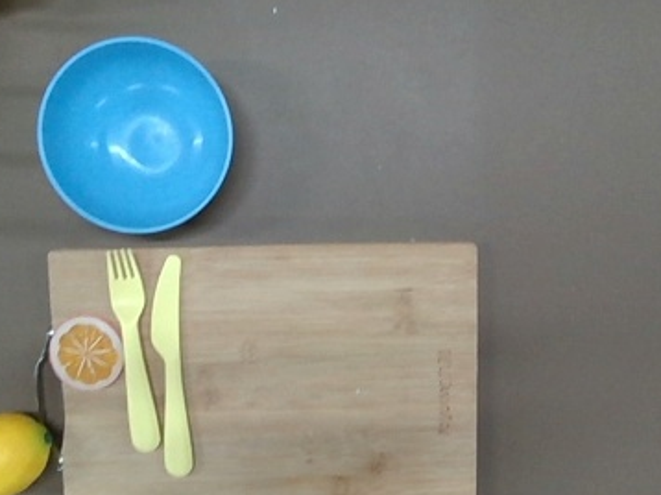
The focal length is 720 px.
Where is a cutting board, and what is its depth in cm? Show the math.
Position in the image: (266, 390)
Edges: (62, 396), (474, 392)
Size in the image = sqrt((474 - 62)^2 + (396 - 392)^2) = 412 px
True size: about 32.3 cm
Distance = focal length * true size / size in the image = 720 * 32.3 / 412 = 56.4 cm
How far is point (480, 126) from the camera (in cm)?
56.0
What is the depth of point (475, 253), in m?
0.56
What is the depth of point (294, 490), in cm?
57.4
